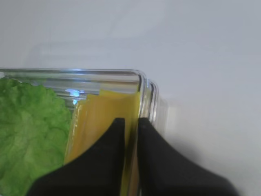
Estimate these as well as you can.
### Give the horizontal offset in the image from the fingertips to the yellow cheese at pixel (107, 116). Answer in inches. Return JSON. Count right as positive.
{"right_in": -0.8}

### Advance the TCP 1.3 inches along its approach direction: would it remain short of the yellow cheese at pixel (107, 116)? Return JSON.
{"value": true}

